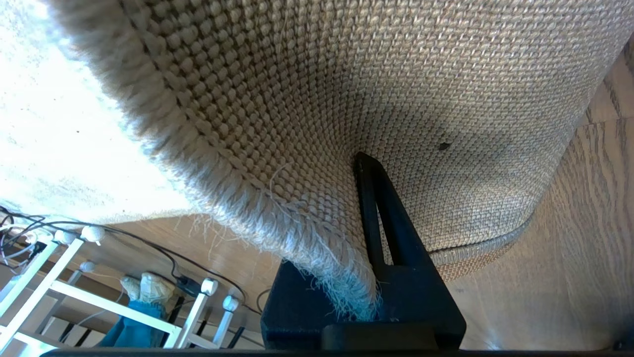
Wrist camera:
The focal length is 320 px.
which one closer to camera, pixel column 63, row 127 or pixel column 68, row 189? pixel column 63, row 127
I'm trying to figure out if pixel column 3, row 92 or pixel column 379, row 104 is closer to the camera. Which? pixel column 379, row 104
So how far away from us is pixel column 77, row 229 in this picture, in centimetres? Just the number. 96.7
